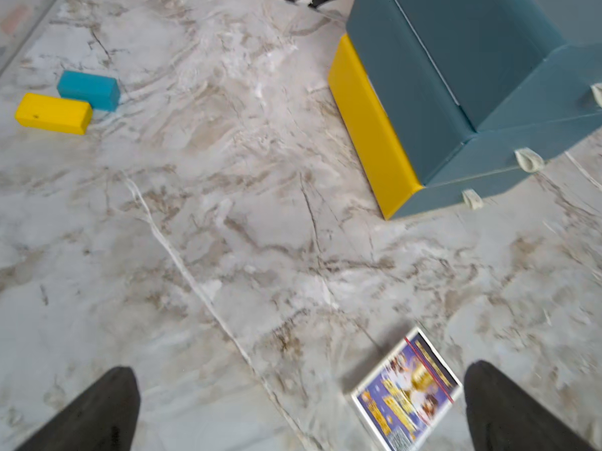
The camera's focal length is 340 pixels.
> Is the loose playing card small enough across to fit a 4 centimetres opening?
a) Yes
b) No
b
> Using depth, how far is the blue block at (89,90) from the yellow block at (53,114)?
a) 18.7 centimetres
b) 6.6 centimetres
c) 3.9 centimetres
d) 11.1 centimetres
c
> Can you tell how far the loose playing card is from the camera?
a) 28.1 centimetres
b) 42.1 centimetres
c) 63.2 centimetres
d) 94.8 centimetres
a
